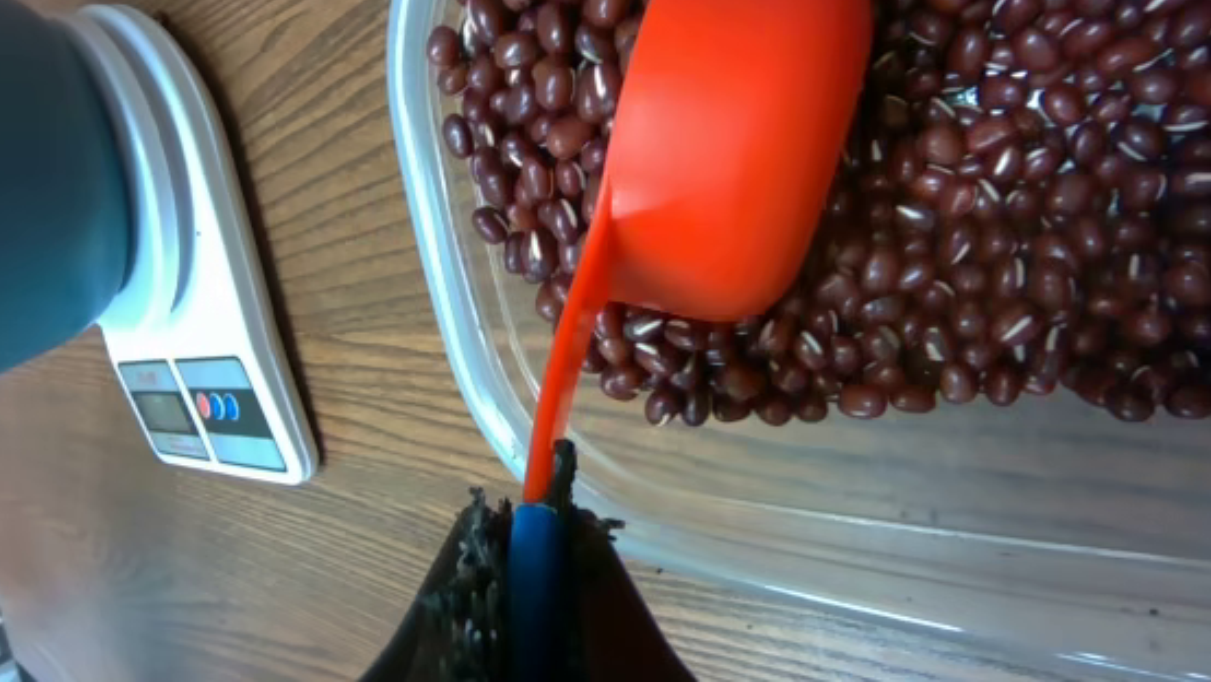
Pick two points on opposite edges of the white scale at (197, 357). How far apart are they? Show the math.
Physical size ~ 21.2 cm
Edge pixels: (97, 6), (232, 472)
Size in the image = sqrt((232 - 97)**2 + (472 - 6)**2) = 485 px
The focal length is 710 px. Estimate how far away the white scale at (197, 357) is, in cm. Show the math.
Distance from the camera = focal length * physical size / size in the image = 710 * 21.2 / 485 = 31.0 cm
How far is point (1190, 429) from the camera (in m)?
0.124
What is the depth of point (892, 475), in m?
0.158
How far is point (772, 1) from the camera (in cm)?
9.4
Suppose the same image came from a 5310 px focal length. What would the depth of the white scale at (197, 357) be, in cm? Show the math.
Distance from the camera = focal length * physical size / size in the image = 5310 * 21.2 / 485 = 232.1 cm
